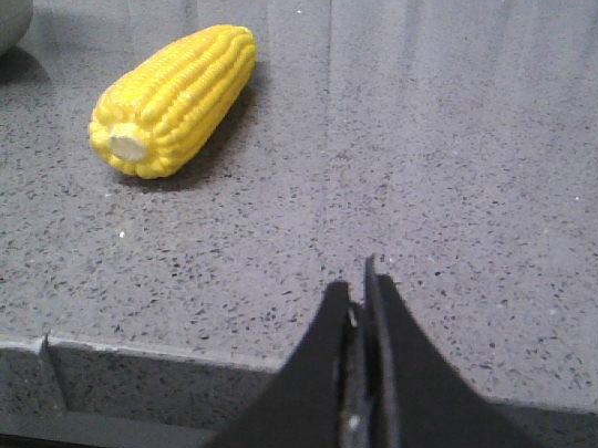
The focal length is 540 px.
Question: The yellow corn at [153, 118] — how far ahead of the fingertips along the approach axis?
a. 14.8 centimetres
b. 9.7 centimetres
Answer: a

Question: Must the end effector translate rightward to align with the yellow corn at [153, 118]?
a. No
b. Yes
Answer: a

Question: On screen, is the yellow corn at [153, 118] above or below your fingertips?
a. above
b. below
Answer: a

